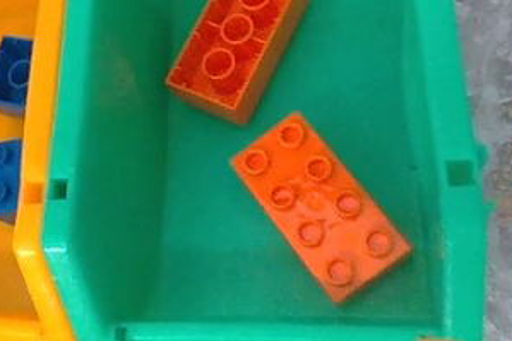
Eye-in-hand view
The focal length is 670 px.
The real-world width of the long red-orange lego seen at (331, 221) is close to 31 mm.
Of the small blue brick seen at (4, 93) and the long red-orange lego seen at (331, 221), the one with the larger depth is the small blue brick.
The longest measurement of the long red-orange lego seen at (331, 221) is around 63 mm.
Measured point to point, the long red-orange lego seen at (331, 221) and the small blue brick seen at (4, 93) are 150 mm apart.
